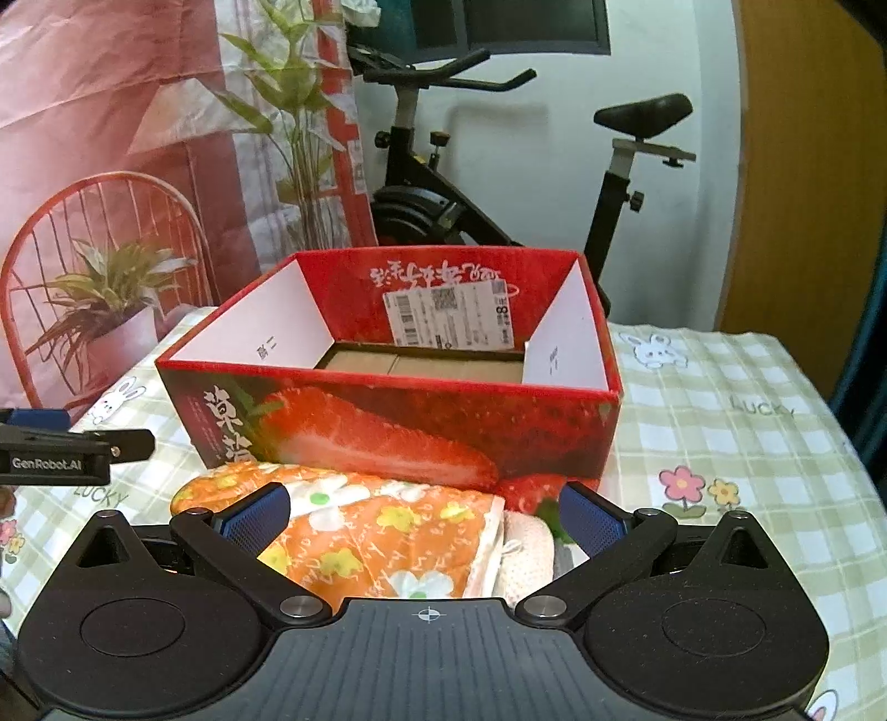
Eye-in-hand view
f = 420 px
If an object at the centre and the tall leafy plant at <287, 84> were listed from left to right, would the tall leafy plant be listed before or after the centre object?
Before
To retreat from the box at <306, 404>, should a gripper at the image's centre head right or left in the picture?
Right
